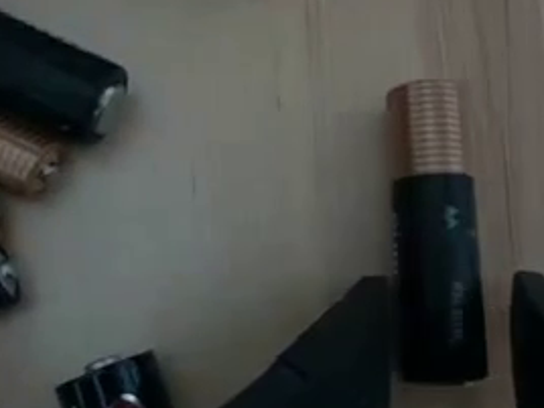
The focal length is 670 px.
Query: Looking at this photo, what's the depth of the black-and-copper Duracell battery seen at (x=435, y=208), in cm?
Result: approx. 10.5 centimeters
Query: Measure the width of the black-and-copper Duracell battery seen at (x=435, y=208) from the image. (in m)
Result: approx. 0.013 meters
